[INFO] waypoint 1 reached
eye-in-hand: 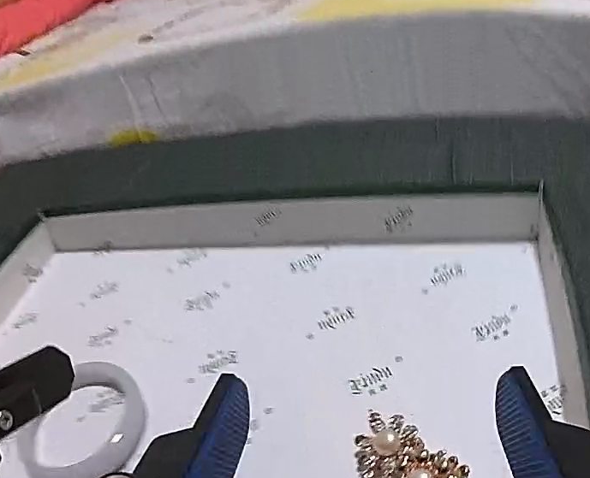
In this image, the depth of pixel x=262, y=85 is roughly 0.51 m.
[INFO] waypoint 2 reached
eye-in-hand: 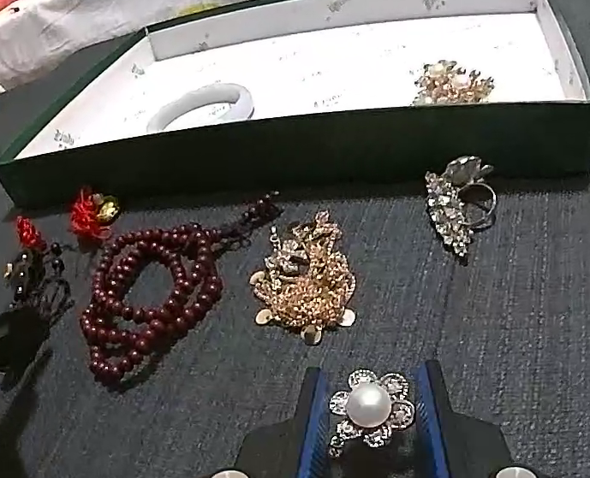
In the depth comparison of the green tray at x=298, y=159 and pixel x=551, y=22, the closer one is the green tray at x=298, y=159.
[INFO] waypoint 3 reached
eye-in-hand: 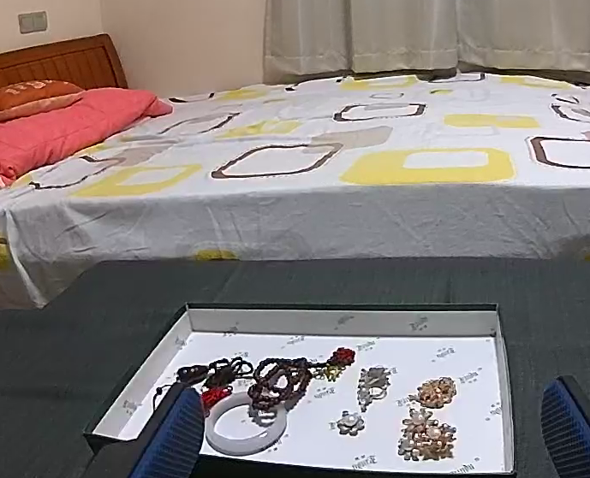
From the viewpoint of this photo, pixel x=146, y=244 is 0.86 m away.
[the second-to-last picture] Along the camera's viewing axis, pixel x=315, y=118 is 0.20 m out.
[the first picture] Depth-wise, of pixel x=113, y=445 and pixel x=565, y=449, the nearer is pixel x=565, y=449.
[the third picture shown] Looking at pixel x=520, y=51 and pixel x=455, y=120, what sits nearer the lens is pixel x=455, y=120.
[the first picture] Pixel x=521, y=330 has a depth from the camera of 0.21 m.
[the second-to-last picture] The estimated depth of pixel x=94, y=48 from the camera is 0.67 m.
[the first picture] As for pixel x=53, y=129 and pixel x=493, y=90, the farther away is pixel x=53, y=129.
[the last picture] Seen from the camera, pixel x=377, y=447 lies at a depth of 0.37 m.
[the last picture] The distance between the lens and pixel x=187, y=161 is 1.08 m.
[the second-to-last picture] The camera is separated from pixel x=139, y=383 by 0.17 m.
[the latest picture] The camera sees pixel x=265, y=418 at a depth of 0.42 m.
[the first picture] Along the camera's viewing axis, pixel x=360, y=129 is 0.45 m out.
